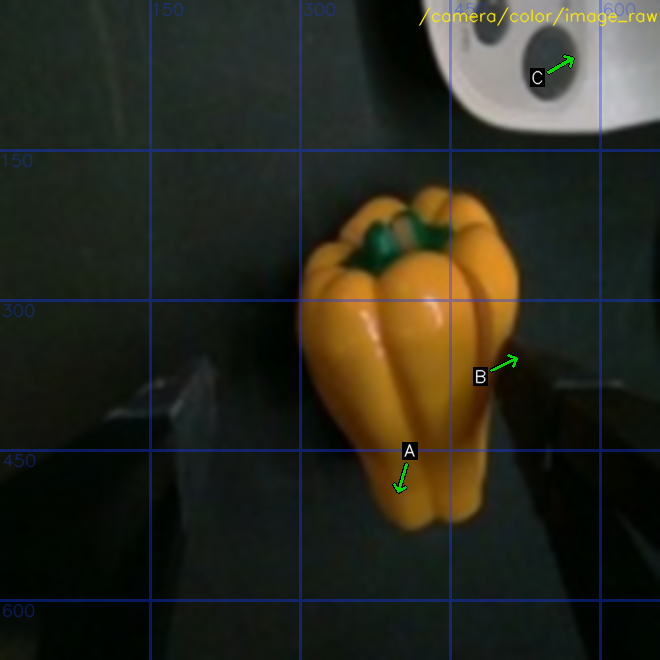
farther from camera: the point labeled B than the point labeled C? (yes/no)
no
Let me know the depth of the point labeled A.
15.2 centimeters
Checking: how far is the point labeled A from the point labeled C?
9.3 centimeters
